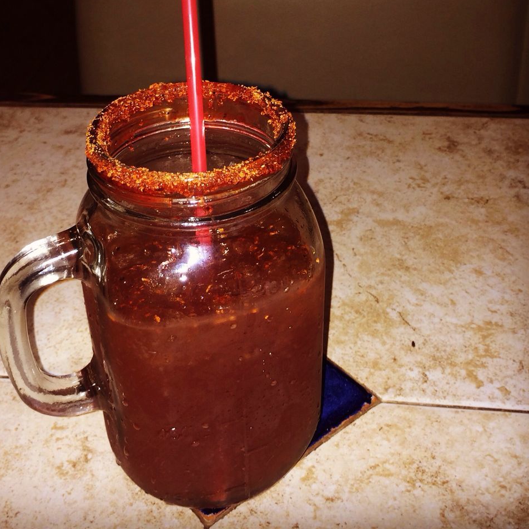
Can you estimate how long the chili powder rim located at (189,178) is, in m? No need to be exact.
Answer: 0.07 m
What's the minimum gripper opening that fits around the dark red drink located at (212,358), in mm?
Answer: 76 mm
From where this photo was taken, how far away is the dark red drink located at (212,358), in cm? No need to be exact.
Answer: 38 cm
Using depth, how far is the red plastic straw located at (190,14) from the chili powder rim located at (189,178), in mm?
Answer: 57 mm
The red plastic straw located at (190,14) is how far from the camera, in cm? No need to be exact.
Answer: 37 cm
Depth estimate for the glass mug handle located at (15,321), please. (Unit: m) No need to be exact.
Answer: 0.40 m
